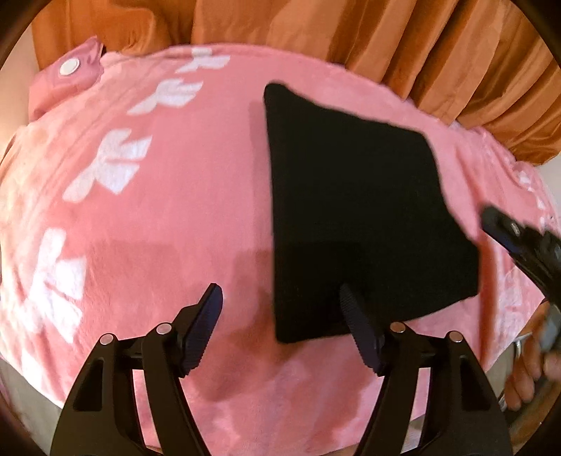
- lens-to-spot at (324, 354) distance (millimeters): 134
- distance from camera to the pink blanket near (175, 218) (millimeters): 163
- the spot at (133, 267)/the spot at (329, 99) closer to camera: spot at (133, 267)
